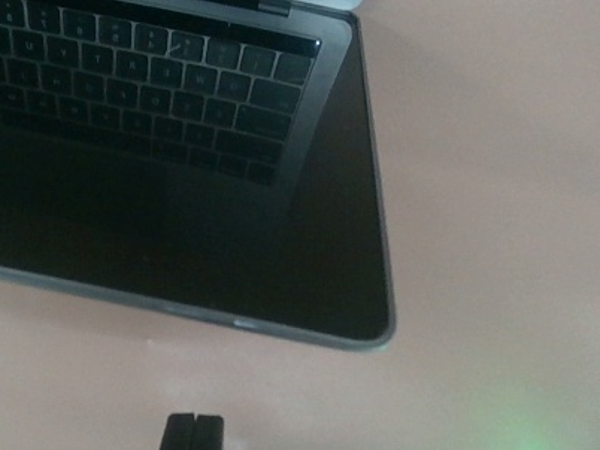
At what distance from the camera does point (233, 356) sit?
0.43 meters

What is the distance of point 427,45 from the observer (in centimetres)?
29.7

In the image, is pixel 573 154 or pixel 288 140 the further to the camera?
pixel 573 154

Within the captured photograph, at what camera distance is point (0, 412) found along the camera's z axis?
476mm

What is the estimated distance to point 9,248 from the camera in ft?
0.44

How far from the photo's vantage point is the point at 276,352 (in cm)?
42.4

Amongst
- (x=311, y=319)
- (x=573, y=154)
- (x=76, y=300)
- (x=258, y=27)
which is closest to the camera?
(x=311, y=319)

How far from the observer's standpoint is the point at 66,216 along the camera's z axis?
0.15 metres

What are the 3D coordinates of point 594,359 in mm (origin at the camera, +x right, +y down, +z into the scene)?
(204, 95, 422)

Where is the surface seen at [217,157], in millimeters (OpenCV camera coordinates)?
(-26, -21, 177)

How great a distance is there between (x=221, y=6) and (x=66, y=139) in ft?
0.42

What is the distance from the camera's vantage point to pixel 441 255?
371 millimetres

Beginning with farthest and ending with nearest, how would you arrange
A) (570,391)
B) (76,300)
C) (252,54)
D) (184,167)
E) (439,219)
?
(570,391) > (76,300) > (439,219) > (252,54) > (184,167)

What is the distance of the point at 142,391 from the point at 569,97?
0.36 m

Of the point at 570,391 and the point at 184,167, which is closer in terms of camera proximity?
the point at 184,167

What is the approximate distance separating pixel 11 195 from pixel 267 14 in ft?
0.54

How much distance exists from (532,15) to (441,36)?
42 mm

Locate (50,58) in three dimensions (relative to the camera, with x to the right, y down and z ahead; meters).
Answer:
(-0.094, -0.063, 0.208)

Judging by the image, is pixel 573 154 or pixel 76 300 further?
pixel 76 300

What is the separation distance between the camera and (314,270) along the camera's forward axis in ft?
0.46

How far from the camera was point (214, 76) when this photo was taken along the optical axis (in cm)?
21.8

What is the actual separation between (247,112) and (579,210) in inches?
9.30

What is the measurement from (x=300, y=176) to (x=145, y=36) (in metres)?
0.11
